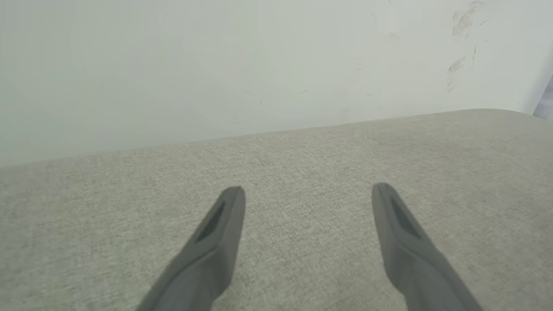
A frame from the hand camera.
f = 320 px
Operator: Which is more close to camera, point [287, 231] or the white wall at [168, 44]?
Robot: point [287, 231]
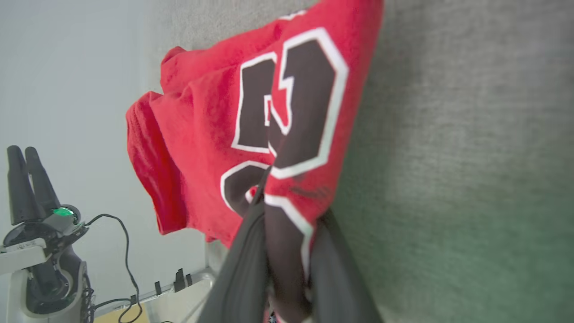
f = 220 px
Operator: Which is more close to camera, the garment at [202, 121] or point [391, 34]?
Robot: point [391, 34]
